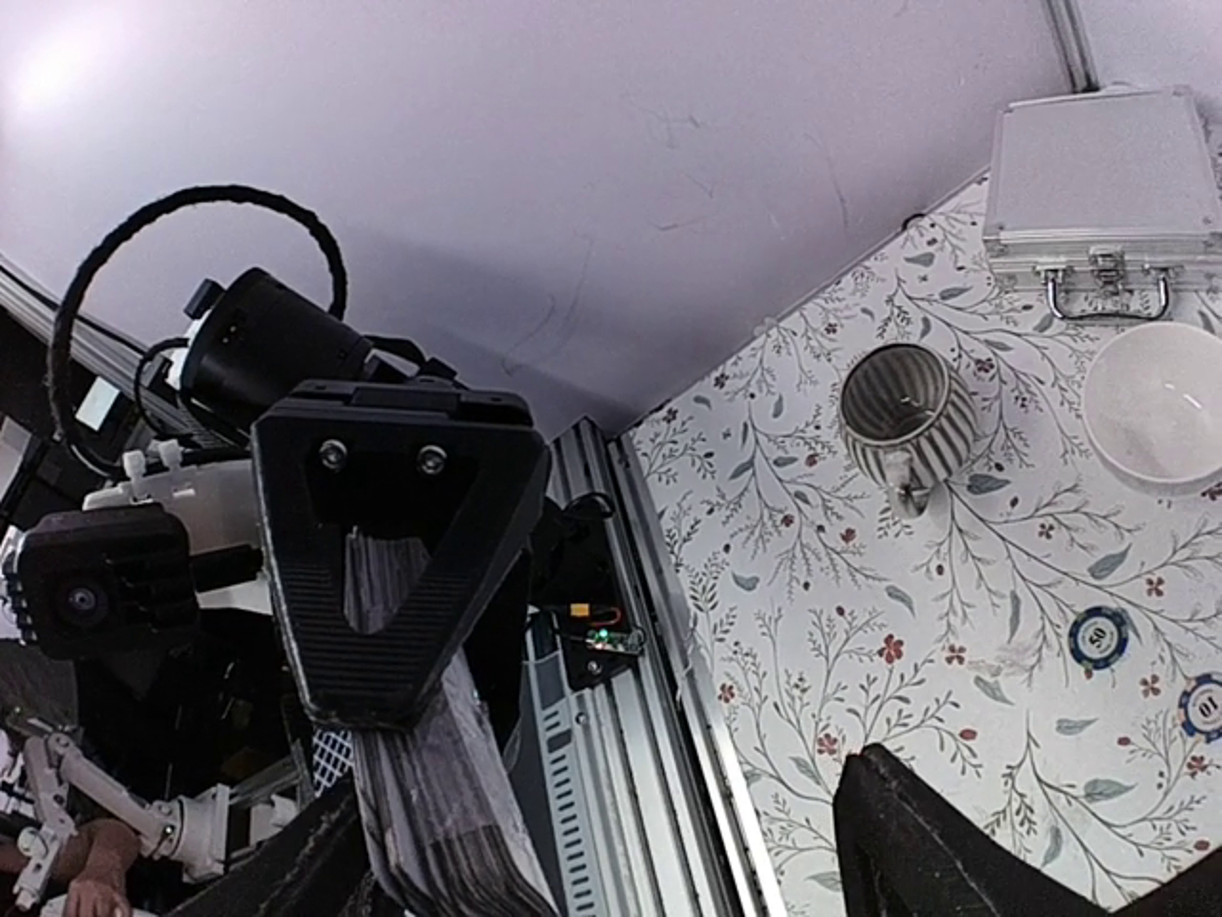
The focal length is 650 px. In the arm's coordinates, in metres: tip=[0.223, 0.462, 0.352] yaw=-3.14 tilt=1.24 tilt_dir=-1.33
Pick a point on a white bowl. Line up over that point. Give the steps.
White bowl: at (1152, 396)
Where the gripper would land: (622, 787)
Gap right in the picture ≈ 0.220 m
Gap up in the picture ≈ 0.219 m
Picture right, in the arm's axes = (cos(yaw), sin(yaw)) = (cos(-3.14), sin(-3.14)) = (-1.000, -0.002)
Picture up, in the arm's axes = (-sin(yaw), cos(yaw)) = (0.002, -1.000)
Move = gap right × picture right + gap up × picture up = 0.220 × (-1.000, -0.002) + 0.219 × (0.002, -1.000) = (-0.220, -0.219) m
Target = tip + move = (0.223, 0.462) + (-0.220, -0.219) = (0.003, 0.243) m
Distance to move = √((-0.220)² + (-0.219)²) = 0.310 m
Lined up already (within 0.02 m)? 0.310 ≥ 0.02, so no
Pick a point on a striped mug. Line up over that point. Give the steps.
Striped mug: at (905, 405)
Where the gripper would land: (622, 787)
Gap right in the picture ≈ 0.053 m
Gap up in the picture ≈ 0.297 m
Picture right, in the arm's axes = (cos(yaw), sin(yaw)) = (cos(-3.14), sin(-3.14)) = (-1.000, -0.002)
Picture up, in the arm's axes = (-sin(yaw), cos(yaw)) = (0.002, -1.000)
Move = gap right × picture right + gap up × picture up = 0.053 × (-1.000, -0.002) + 0.297 × (0.002, -1.000) = (-0.052, -0.297) m
Target = tip + move = (0.223, 0.462) + (-0.052, -0.297) = (0.171, 0.165) m
Distance to move = √((-0.052)² + (-0.297)²) = 0.302 m
Lined up already (within 0.02 m)? 0.302 ≥ 0.02, so no
